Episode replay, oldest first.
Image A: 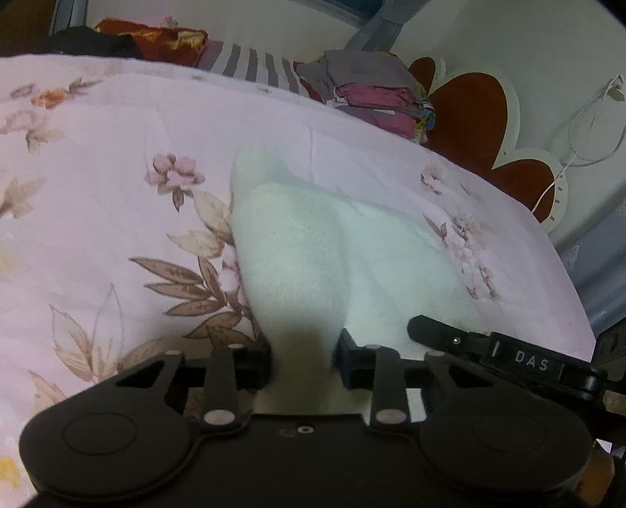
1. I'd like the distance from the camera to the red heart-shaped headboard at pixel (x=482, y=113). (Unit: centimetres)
106.1 centimetres
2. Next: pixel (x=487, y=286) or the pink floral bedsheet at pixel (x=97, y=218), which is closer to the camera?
the pink floral bedsheet at pixel (x=97, y=218)
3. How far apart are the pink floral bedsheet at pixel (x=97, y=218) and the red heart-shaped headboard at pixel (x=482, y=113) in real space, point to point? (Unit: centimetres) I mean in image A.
149.7 centimetres
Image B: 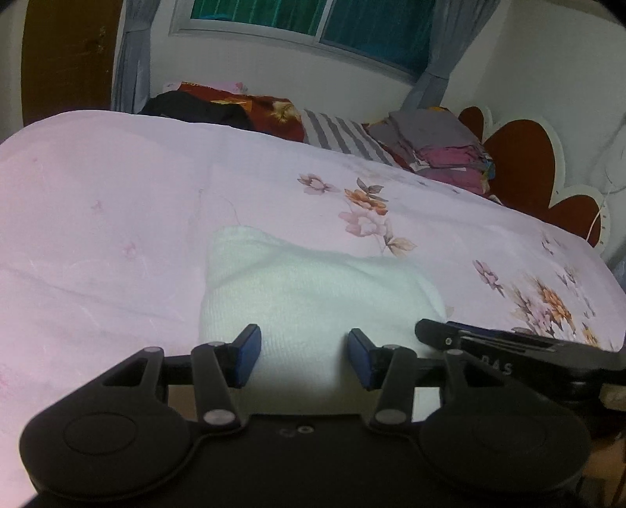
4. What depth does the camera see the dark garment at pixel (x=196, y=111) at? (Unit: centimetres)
81.5 centimetres
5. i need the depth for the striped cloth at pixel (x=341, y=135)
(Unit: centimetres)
141.8 centimetres
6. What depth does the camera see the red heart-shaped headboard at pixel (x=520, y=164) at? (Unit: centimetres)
124.6 centimetres
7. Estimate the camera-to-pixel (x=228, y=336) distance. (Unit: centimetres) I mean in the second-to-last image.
16.9 centimetres
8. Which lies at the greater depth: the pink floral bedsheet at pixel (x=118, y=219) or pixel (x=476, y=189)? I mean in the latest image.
pixel (x=476, y=189)
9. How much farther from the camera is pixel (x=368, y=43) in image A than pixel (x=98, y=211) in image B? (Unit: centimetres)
115.5 centimetres
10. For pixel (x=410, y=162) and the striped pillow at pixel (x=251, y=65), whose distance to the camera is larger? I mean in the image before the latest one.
the striped pillow at pixel (x=251, y=65)
